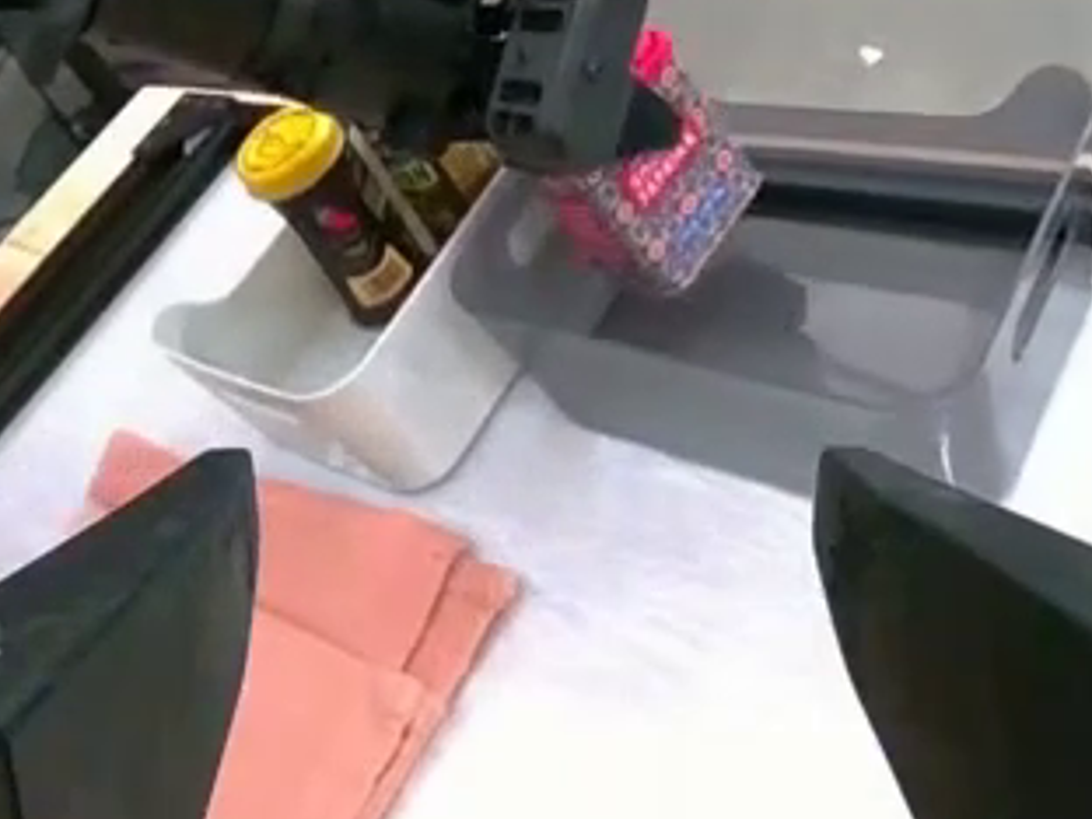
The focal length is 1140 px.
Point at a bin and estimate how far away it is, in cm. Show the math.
Position in the image: (789, 341)
Edges: (453, 273), (1090, 284)
Size in the image = √((1090 - 453)² + (284 - 273)²) = 637 px
Actual size ≈ 22.7 cm
Distance = focal length × actual size / size in the image = 1140 × 22.7 / 637 = 40.6 cm
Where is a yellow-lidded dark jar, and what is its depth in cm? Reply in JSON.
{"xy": [334, 211], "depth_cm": 50.0}
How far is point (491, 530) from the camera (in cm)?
45.0
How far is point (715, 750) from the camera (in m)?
0.353
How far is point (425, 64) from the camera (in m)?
0.352
